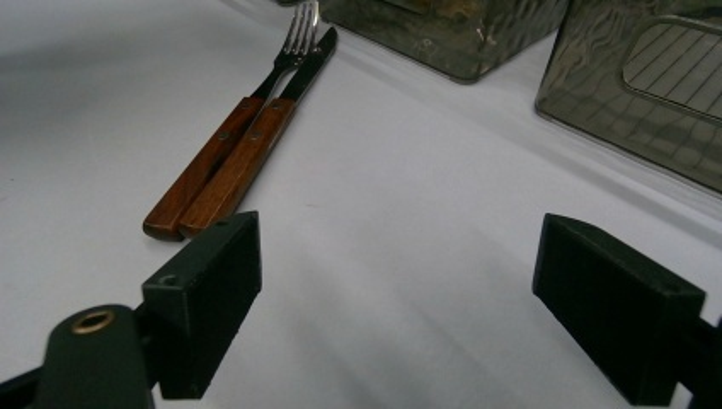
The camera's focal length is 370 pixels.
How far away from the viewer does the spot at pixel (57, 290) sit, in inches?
~5.7 inches.
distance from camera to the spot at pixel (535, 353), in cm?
~12.2 centimetres.
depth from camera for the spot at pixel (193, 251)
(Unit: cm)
~7.4 centimetres.
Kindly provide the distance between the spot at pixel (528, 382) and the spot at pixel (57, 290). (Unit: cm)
~17.7 centimetres.
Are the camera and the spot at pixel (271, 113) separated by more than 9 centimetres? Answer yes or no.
Yes.
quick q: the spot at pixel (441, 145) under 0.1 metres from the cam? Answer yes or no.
No.
